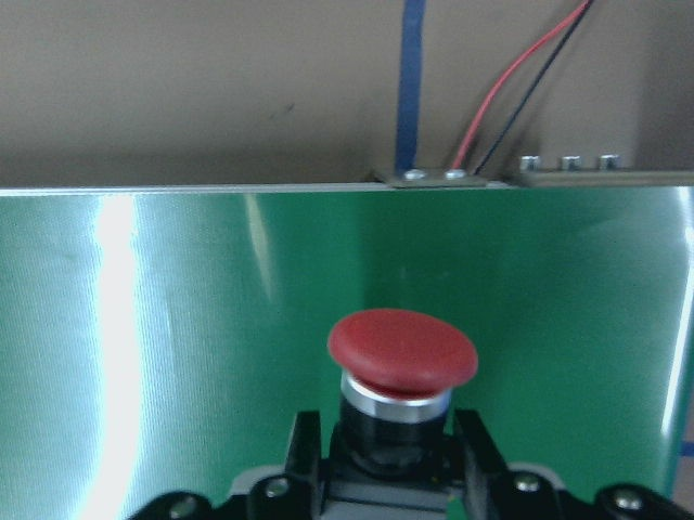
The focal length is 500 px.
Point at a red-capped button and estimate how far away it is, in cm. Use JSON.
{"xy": [406, 354], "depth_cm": 13.6}
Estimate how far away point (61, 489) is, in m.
0.20
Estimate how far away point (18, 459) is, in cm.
20.0
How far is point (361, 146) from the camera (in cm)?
28.3
